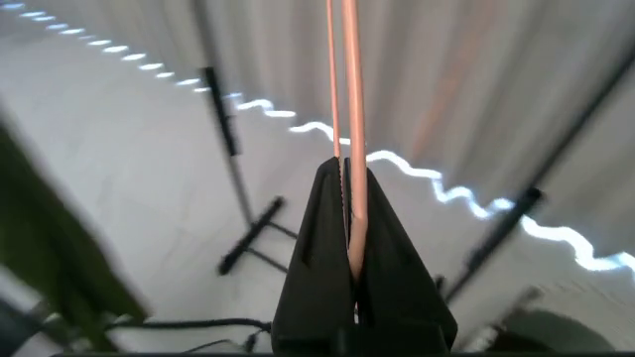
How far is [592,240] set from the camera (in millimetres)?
1232

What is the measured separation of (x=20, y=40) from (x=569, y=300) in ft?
11.329

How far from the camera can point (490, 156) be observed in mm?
1250

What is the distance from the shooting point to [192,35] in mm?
1720

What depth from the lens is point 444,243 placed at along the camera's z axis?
4.226 ft

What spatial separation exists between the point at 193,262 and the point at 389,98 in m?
1.037

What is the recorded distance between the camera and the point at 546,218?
130.5cm

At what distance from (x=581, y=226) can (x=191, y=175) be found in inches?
66.17

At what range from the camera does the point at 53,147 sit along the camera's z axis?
1.644m

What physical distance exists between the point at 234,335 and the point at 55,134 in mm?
1512

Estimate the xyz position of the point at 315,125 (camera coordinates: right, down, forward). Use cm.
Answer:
(-0.2, -28.3, 172.9)

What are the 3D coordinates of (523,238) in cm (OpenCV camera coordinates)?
(84.8, 24.7, 129.4)

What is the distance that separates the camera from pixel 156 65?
208.0cm

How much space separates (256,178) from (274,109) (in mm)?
485

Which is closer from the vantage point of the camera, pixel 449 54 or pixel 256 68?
pixel 449 54

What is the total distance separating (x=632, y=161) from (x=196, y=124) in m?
1.840

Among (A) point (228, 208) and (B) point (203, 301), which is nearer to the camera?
(B) point (203, 301)

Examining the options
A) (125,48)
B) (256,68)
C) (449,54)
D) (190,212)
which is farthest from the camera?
(125,48)

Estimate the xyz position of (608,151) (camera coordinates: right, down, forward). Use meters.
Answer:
(0.941, -0.086, 1.014)

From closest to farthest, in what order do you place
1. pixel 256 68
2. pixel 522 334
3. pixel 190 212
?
pixel 522 334, pixel 190 212, pixel 256 68

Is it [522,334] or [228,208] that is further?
[228,208]

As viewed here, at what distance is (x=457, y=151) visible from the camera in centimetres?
130.3

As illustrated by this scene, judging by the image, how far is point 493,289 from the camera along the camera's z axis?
116.5 cm
